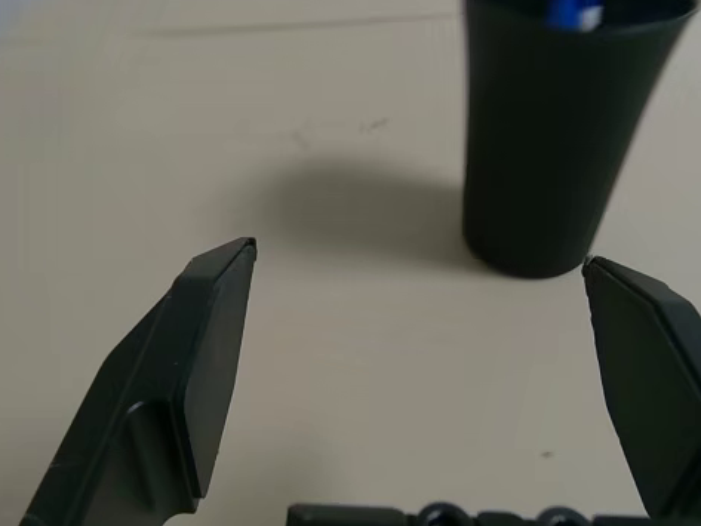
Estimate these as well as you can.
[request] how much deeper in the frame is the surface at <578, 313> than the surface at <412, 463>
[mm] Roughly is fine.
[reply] 46
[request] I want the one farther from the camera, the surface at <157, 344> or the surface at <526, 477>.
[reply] surface at <526, 477>
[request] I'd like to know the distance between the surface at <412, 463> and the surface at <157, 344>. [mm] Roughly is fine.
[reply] 119
